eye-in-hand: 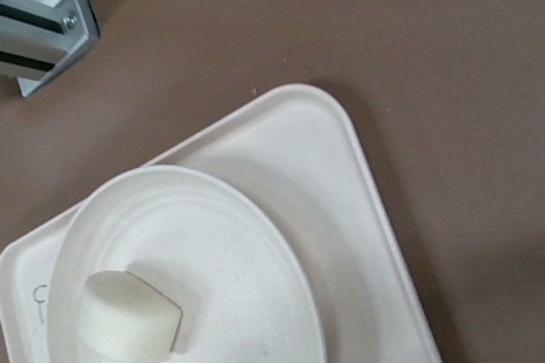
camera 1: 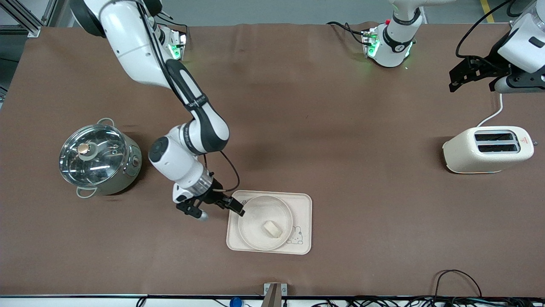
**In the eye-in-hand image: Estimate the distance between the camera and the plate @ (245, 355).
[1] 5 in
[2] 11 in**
2

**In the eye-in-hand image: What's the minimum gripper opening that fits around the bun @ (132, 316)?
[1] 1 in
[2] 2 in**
2

